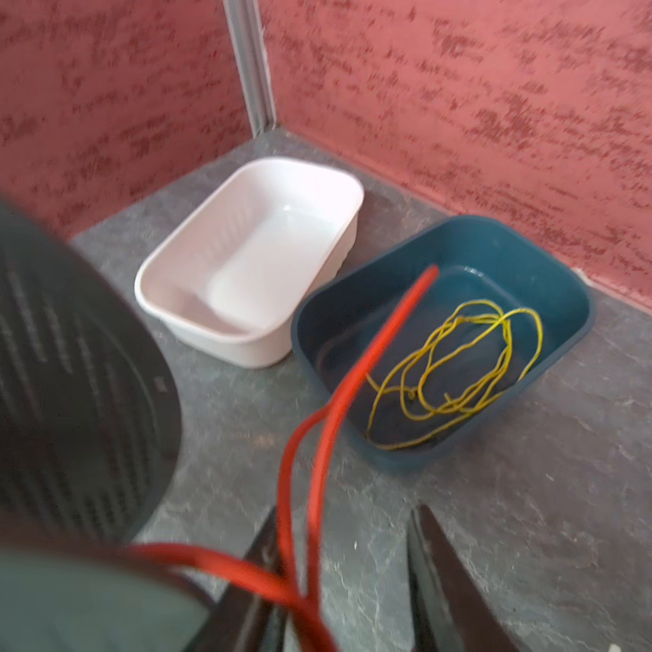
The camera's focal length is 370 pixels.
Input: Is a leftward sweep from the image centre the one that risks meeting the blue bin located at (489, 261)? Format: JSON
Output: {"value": "no"}
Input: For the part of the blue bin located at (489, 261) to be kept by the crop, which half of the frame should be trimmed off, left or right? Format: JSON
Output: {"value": "left"}
